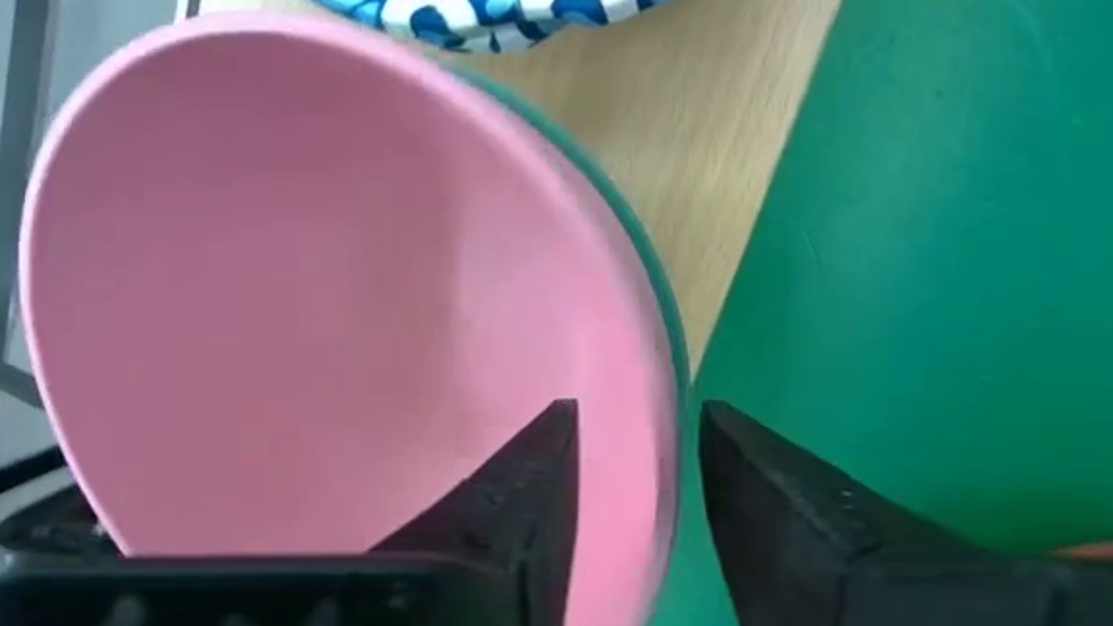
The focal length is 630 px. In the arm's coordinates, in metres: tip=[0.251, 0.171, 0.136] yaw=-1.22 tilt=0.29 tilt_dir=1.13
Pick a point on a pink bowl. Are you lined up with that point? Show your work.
Pink bowl: pixel (329, 292)
Spot straight below the gripper: (680, 328)
Gap right in the picture: about -0.104 m
Gap up in the picture: about 0.016 m
Picture right, in the arm's axes = (cos(yaw), sin(yaw)) = (cos(-1.22), sin(-1.22)) = (0.344, -0.939)
Picture up, in the arm's axes = (-sin(yaw), cos(yaw)) = (0.939, 0.344)
Move = gap right * picture right + gap up * picture up = -0.104 * (0.344, -0.939) + 0.016 * (0.939, 0.344) = (-0.021, 0.103) m
New position = tip + move = (0.251, 0.171) + (-0.021, 0.103) = (0.230, 0.274) m
Length of the move = sqrt((-0.021)^2 + 0.103^2) = 0.105 m
Lined up (within 0.02 m)? 0.105 >= 0.02, so no
